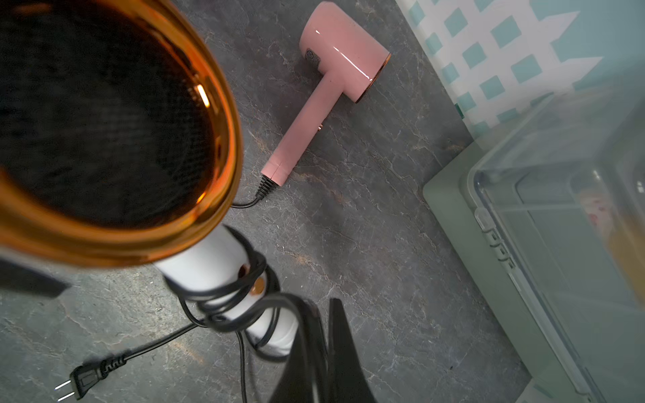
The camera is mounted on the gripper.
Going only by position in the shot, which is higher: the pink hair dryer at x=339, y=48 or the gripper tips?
The pink hair dryer at x=339, y=48
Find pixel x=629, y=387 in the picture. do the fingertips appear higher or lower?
Higher
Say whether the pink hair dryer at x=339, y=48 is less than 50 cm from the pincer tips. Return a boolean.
True
